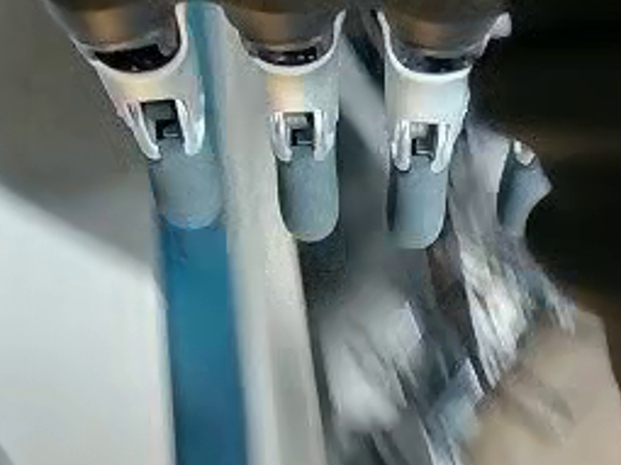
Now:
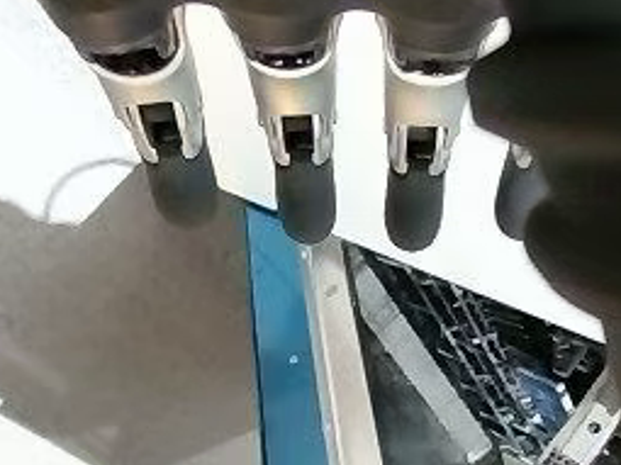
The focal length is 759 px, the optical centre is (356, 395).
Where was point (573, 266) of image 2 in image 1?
on the gripper
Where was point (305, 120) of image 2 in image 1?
on the gripper
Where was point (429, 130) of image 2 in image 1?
on the gripper
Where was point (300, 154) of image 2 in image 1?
on the gripper
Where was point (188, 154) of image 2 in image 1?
on the gripper
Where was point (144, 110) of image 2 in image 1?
on the gripper
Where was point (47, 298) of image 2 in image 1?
out of view
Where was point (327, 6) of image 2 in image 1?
on the gripper
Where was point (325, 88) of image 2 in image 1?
on the gripper
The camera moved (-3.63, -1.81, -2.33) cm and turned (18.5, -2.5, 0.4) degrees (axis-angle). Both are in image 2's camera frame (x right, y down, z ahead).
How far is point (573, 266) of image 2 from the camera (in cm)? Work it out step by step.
Same point in image 1: it moves with the camera, so can't triangulate
Depth ≈ 6.5 cm
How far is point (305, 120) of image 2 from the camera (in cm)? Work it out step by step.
Same point in image 1: it moves with the camera, so can't triangulate
Depth ≈ 15.7 cm
